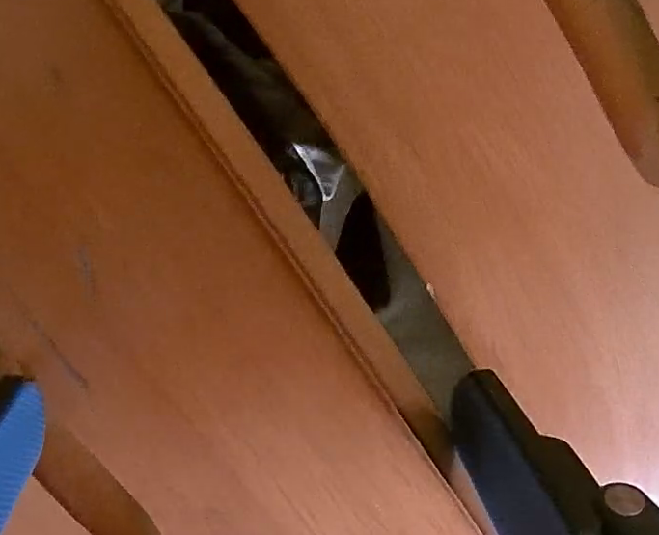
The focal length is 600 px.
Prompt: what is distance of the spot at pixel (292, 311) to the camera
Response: around 10.5 centimeters

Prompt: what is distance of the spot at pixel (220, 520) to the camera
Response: around 12.3 centimeters

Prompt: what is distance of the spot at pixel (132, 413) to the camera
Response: around 11.5 centimeters

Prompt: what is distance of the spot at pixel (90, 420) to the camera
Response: around 11.7 centimeters

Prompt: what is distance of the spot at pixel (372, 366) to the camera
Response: around 10.9 centimeters

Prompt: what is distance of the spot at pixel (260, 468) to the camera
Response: around 11.7 centimeters

